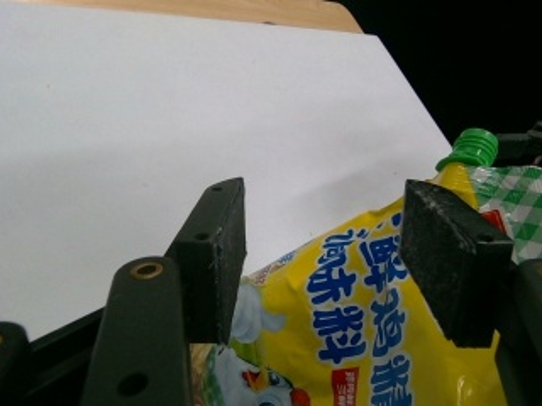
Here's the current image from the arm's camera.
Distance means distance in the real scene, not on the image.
Kindly provide the distance between the point at 434,98 and the point at 202,361.
Estimated: 120.3 cm.
distance camera the point at 195,159
It's roughly 29.6 cm from the lens.
Tell me the distance between the point at 290,163 and the point at 195,159.
Approximately 10.0 cm.
Next: depth of the point at 290,163 minus depth of the point at 46,268.
I'd say 15.1 cm.
What's the camera's distance to the point at 434,98?
Around 116.0 cm.
Depth of the point at 276,137 from the viewer?
About 36.2 cm.
From this vantage point, how far off is the point at 202,361?
The depth is 17.9 cm.
Where along the depth axis is the point at 358,345, counting from the camera?
Somewhere near 13.7 cm.
